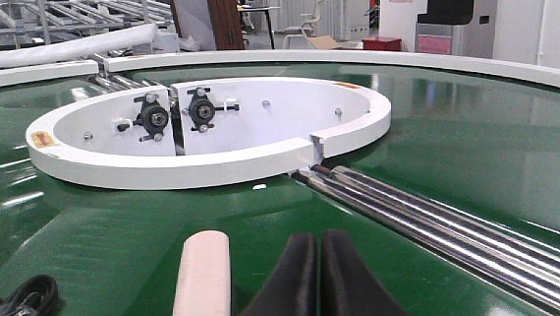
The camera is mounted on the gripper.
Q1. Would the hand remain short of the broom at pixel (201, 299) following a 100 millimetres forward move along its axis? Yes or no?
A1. Yes

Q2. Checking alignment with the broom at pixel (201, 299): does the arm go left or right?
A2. left

